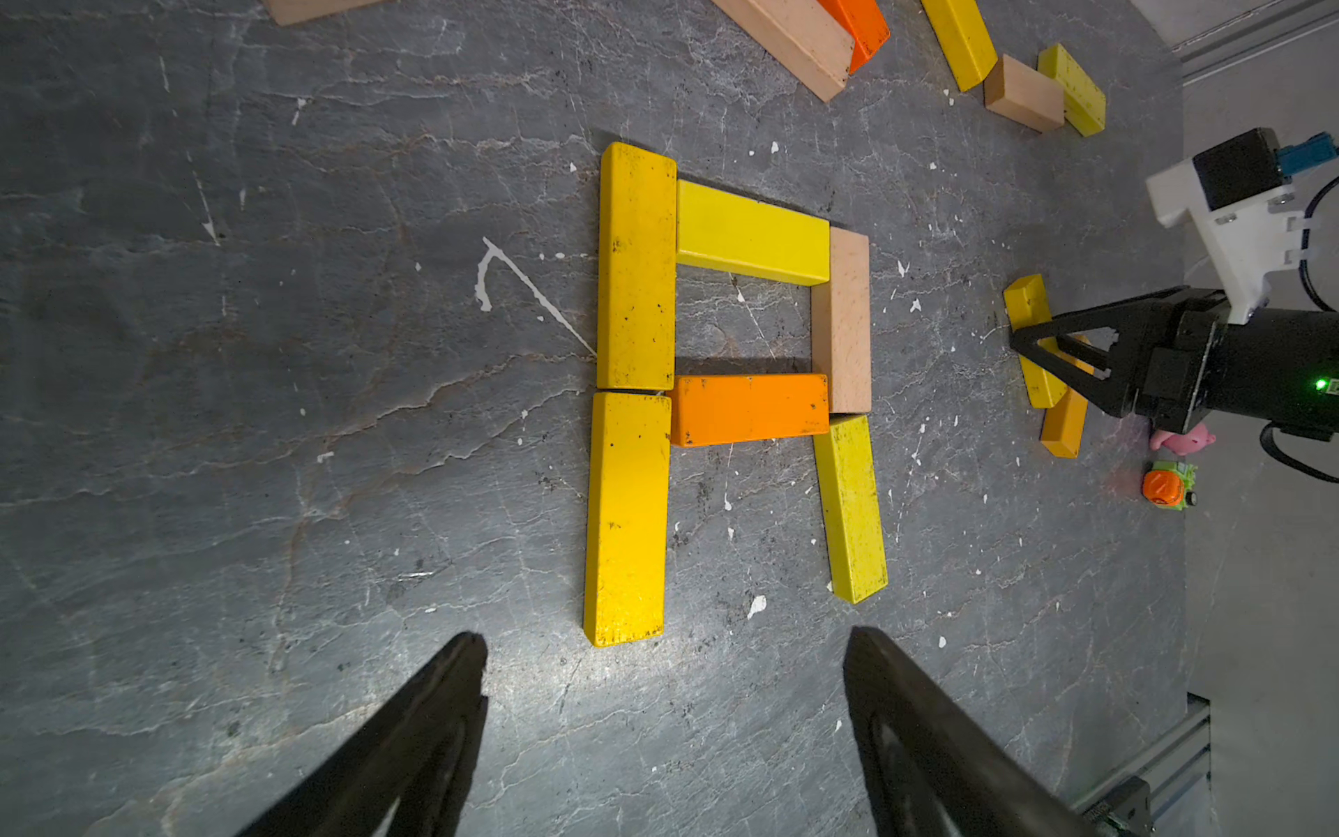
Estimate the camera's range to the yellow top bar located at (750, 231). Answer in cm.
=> Roughly 21.1 cm
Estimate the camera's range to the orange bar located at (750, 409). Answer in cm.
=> Roughly 21.0 cm
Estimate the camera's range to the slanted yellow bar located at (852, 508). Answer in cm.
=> Roughly 24.0 cm
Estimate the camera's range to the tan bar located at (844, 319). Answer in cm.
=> Roughly 24.0 cm
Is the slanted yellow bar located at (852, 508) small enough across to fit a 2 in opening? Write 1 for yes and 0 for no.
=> 1
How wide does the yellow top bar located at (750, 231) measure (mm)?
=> Roughly 32 mm
